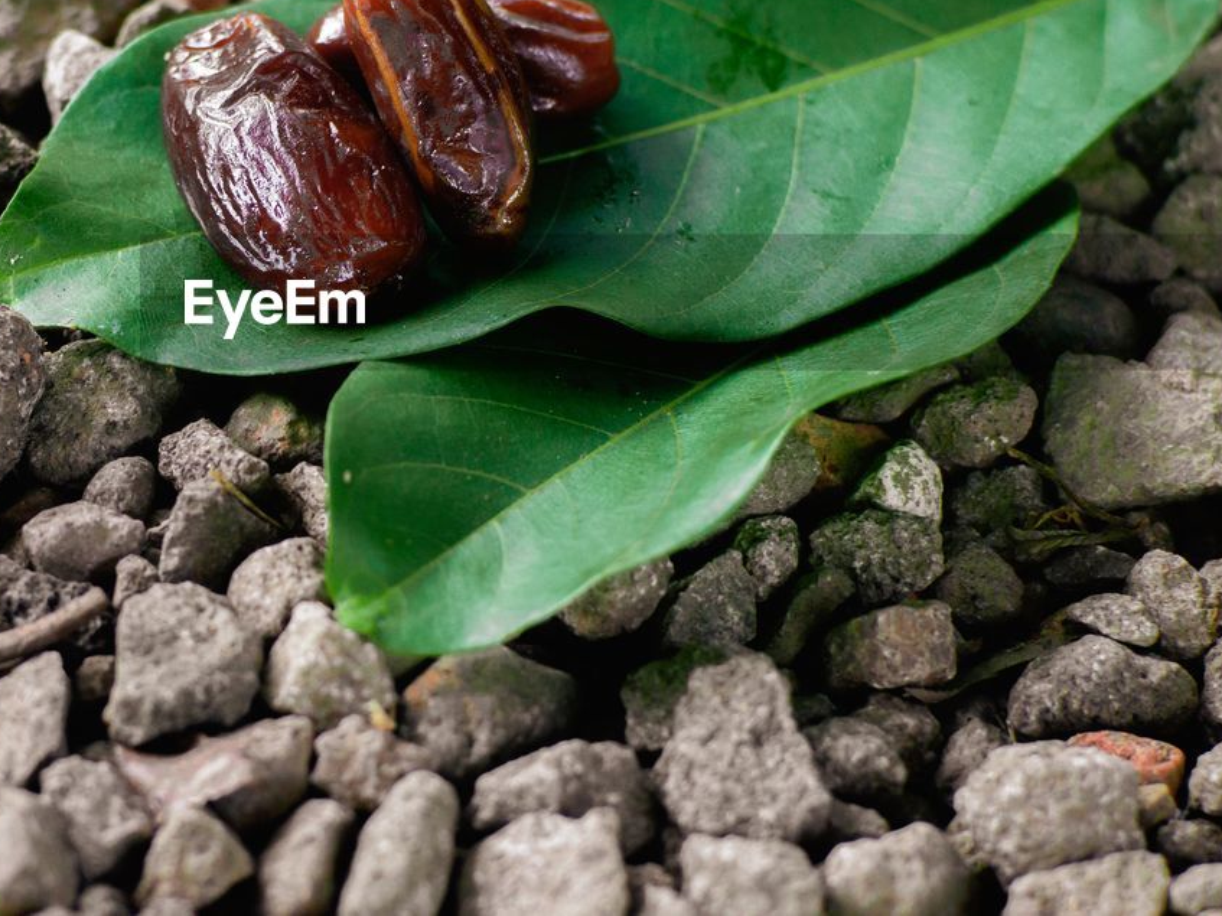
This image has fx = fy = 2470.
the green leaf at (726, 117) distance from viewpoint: 12.2 in
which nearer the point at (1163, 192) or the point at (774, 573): The point at (774, 573)
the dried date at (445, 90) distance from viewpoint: 11.6 in
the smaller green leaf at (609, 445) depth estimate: 10.9 in
